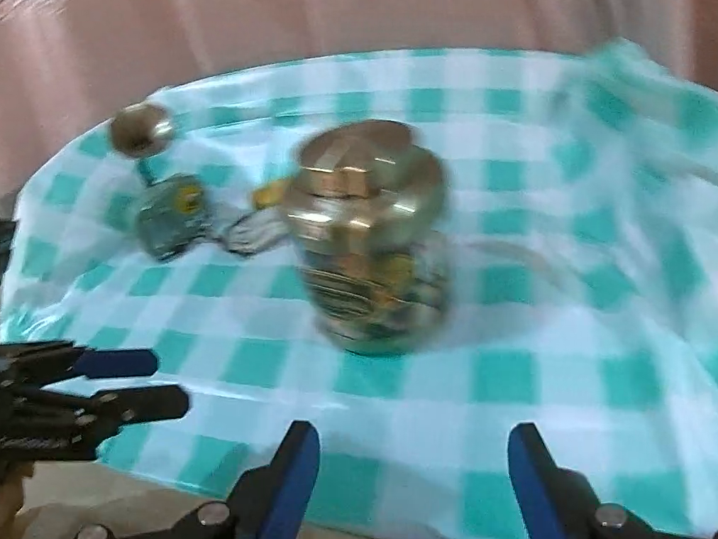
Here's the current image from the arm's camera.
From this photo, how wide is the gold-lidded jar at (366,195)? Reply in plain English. The width of the gold-lidded jar at (366,195) is 111 mm.
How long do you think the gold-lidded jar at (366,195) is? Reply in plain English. A ruler laid along the gold-lidded jar at (366,195) would read about 193 mm.
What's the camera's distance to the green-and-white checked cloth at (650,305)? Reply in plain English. The estimated depth of the green-and-white checked cloth at (650,305) from the camera is 362 mm.
